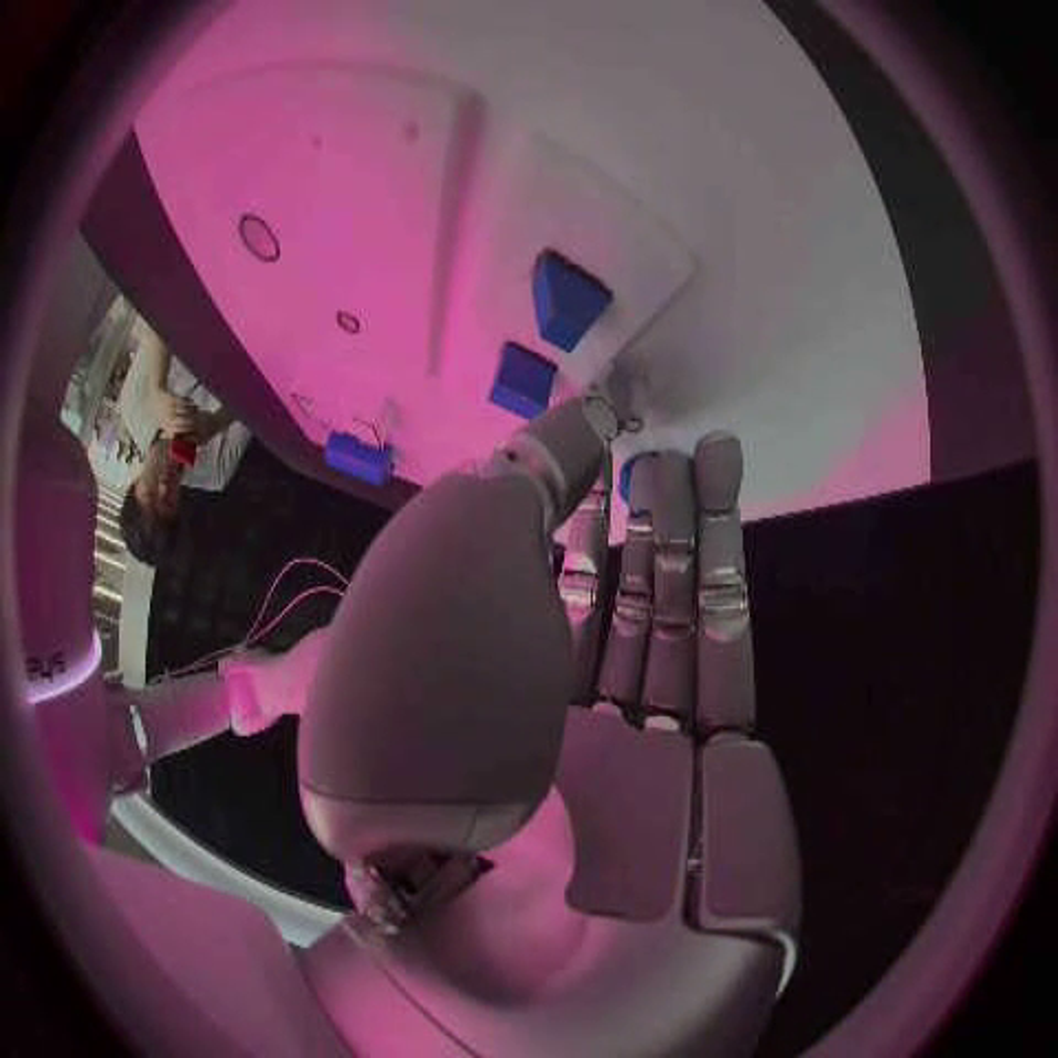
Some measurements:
Operator: For a two-finger grasp, how wide is the square blue block at (x=523, y=384)? [cm] No need to be exact. Number only.
Robot: 2
